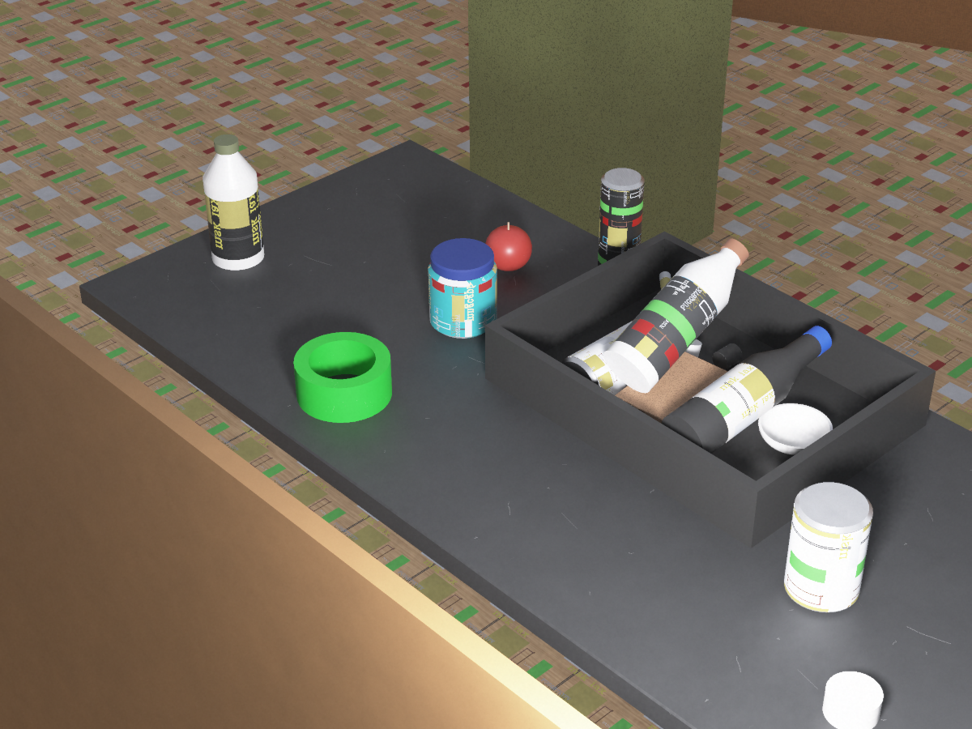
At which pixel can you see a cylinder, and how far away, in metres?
[852, 701], 1.528 metres

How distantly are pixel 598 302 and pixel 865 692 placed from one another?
660 millimetres

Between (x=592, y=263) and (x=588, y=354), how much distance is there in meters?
0.31

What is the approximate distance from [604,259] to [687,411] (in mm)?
398

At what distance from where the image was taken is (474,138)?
13.218 feet

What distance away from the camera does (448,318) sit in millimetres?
2018

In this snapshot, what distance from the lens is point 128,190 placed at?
13.772 ft

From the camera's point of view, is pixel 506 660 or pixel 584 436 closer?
pixel 506 660

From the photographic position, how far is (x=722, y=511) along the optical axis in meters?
1.74

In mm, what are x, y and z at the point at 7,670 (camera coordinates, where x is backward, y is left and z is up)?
(-2105, 592, -379)

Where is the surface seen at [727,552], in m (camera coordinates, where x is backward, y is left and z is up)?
(-1.728, -0.246, -0.191)

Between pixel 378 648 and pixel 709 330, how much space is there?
33.18 inches

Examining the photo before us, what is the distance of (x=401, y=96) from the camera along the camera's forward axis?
15.103 feet

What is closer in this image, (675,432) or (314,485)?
(675,432)

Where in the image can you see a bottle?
[675,318]

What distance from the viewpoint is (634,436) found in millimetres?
1803

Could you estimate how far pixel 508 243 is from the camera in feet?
6.96

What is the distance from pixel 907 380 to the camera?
6.032 feet

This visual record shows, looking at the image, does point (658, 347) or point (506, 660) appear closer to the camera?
point (506, 660)
